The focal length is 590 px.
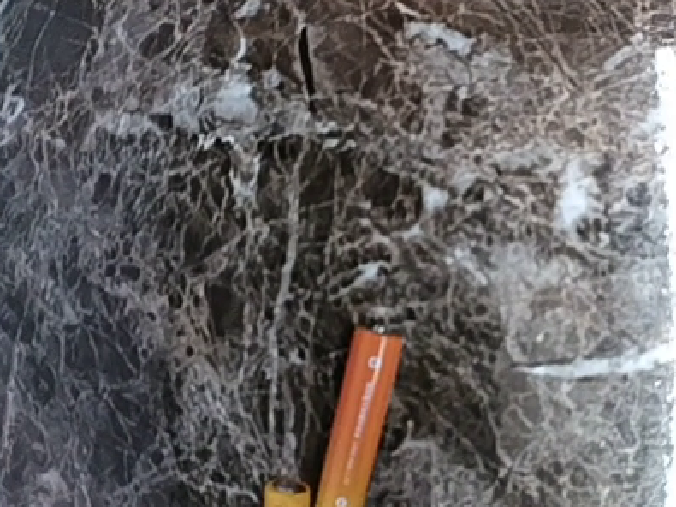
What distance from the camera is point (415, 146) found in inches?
4.96

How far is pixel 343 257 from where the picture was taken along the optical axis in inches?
5.01

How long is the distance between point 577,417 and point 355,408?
4.9 centimetres

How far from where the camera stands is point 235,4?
13.5 centimetres

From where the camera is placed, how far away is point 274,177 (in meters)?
0.131

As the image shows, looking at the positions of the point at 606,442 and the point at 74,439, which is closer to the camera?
the point at 606,442

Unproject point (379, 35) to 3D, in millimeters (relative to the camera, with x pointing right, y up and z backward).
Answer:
(9, 50, -129)

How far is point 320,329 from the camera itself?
5.01 inches

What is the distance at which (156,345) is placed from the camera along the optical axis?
13.4 centimetres

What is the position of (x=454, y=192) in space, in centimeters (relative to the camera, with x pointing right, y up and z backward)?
(2.5, 1.3, -12.4)

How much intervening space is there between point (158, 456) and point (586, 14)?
0.479 ft

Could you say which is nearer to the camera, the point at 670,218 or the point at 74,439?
the point at 670,218

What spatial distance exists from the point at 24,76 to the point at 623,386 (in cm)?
17.3

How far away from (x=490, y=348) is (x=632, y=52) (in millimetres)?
76

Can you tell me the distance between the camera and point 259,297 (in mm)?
130

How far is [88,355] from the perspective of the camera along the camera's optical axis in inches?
5.39

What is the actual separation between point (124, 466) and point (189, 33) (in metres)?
0.108

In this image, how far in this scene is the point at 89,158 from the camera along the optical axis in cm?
14.0

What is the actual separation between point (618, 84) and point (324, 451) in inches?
4.19

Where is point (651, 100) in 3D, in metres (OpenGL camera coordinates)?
(0.070, 0.036, -0.117)
